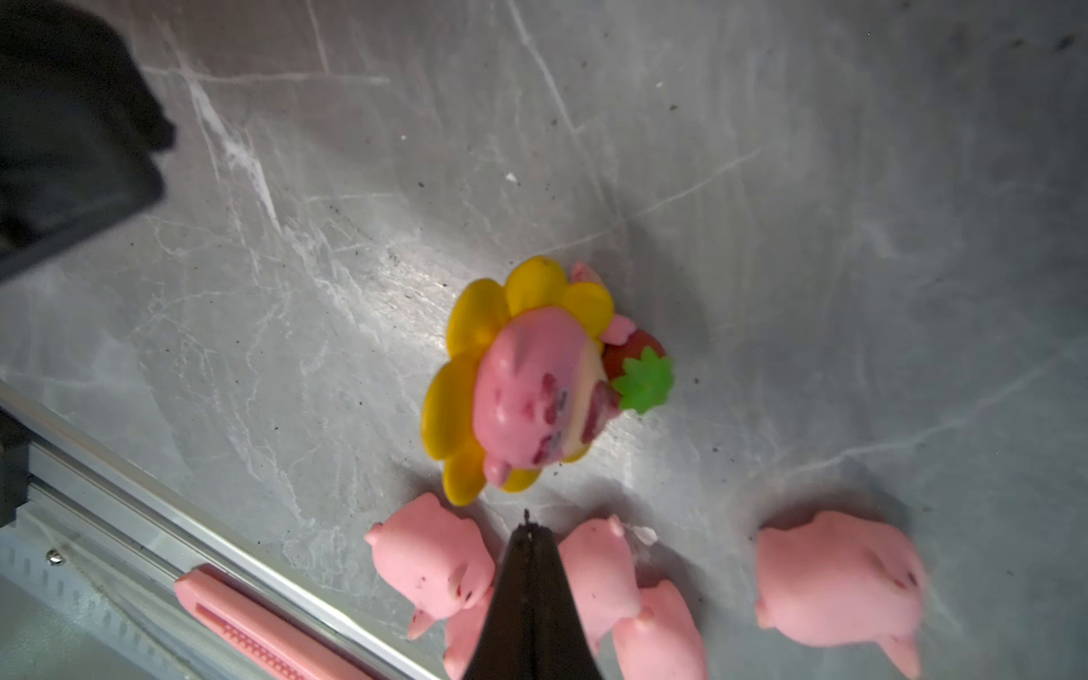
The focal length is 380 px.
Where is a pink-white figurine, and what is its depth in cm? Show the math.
Location: (659, 641)
Opposite edges: (614, 645), (696, 627)
Size in pixels = √((696 − 614)² + (645 − 627)²) = 84 px
Actual size ≈ 2.9 cm
Distance = focal length × actual size ÷ size in pixels = 380 × 2.9 ÷ 84 = 13.1 cm
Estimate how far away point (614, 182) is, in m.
0.112
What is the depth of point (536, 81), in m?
0.109
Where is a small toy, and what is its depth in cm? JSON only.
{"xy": [840, 572], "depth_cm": 11.1}
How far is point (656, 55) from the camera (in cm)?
10.2
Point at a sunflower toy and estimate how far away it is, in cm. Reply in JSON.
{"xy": [527, 392], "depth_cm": 7.6}
